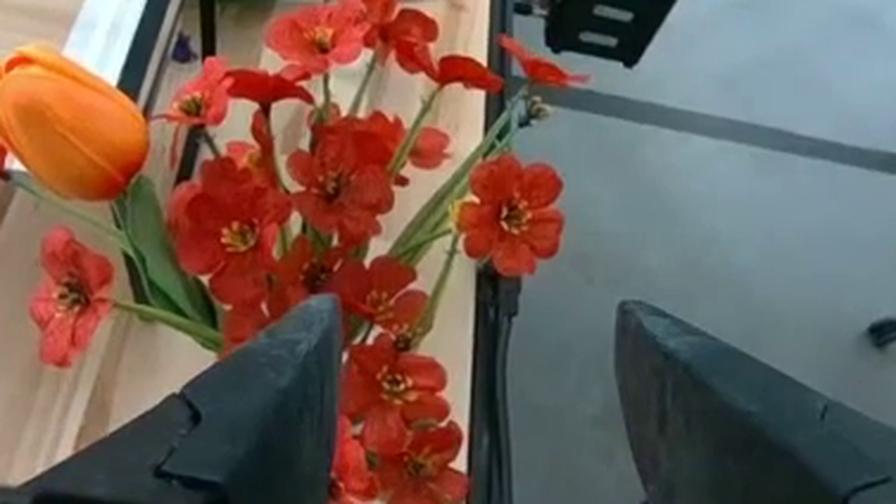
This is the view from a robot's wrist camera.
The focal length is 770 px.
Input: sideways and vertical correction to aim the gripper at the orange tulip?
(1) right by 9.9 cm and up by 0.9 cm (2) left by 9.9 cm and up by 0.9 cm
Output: 2
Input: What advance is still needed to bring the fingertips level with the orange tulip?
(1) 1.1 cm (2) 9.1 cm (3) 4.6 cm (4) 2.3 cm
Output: 2
